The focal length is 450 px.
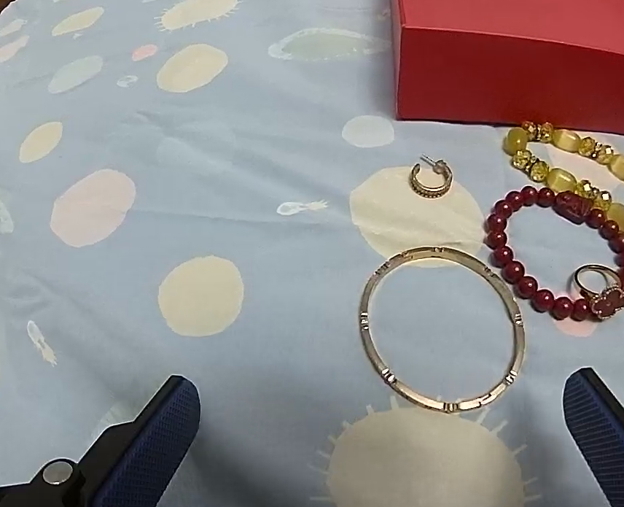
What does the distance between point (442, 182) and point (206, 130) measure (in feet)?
0.387

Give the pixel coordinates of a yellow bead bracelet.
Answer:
(590, 184)

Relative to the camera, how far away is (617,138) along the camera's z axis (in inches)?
7.34

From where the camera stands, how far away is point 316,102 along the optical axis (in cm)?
21.8

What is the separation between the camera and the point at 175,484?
126mm

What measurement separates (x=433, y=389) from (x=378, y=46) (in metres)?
0.198

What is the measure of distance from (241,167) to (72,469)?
0.150m

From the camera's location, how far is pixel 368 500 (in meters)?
0.118

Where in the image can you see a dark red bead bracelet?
[521, 264]

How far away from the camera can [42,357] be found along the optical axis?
152 millimetres

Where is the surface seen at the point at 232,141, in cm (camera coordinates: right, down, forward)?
(-3.9, -5.3, 20.8)

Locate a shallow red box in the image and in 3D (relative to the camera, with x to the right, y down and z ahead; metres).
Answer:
[567,90], at (0.117, -0.076, 0.174)

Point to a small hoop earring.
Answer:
(431,179)

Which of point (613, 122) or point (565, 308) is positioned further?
point (613, 122)

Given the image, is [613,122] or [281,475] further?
[613,122]

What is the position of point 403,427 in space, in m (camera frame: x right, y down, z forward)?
(0.027, 0.054, 0.129)

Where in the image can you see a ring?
[598,289]

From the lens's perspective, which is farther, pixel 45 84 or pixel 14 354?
pixel 45 84

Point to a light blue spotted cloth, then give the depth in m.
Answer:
[84,235], 0.187 m

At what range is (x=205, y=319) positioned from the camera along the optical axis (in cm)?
15.8

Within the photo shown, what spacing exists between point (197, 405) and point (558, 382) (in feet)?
0.376

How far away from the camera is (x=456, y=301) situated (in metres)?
0.150

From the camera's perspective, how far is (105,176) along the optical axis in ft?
0.680
